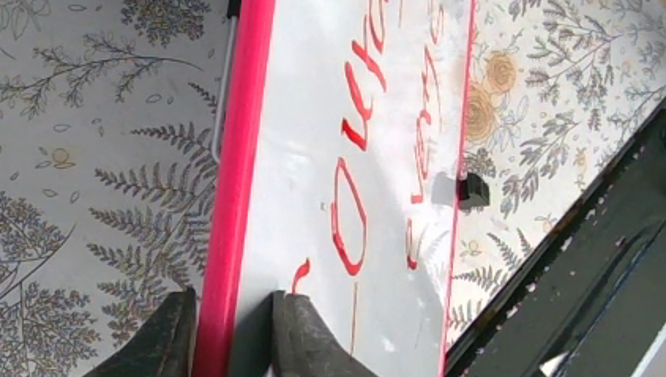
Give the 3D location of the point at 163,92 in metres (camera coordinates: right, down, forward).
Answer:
(-0.091, -0.051, 0.358)

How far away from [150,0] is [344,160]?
0.715 ft

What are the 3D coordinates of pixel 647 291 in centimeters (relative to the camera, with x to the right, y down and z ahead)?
(24.5, 8.2, 56.1)

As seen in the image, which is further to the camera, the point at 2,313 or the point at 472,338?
the point at 472,338

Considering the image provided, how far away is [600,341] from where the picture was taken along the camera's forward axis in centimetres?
52.5

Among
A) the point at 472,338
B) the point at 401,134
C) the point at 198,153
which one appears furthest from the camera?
the point at 472,338

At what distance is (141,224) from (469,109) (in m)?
0.245

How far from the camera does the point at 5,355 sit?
300mm

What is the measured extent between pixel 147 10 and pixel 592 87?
354 mm

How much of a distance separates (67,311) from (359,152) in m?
0.193

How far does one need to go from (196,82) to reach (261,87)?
24.5 centimetres

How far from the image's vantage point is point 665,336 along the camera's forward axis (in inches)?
22.37

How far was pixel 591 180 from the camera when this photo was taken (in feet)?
1.774

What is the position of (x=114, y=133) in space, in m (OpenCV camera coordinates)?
(-0.113, -0.029, 0.341)

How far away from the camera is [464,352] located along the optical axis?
18.02 inches

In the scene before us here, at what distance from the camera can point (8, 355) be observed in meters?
0.301

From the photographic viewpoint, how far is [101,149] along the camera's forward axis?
0.336m

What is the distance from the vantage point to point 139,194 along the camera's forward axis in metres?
0.345

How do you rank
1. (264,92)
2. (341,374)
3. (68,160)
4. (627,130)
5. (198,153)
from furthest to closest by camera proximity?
1. (627,130)
2. (198,153)
3. (68,160)
4. (264,92)
5. (341,374)

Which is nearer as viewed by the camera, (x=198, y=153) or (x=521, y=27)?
(x=198, y=153)

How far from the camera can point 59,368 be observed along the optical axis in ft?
1.027

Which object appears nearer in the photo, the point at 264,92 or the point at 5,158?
the point at 264,92
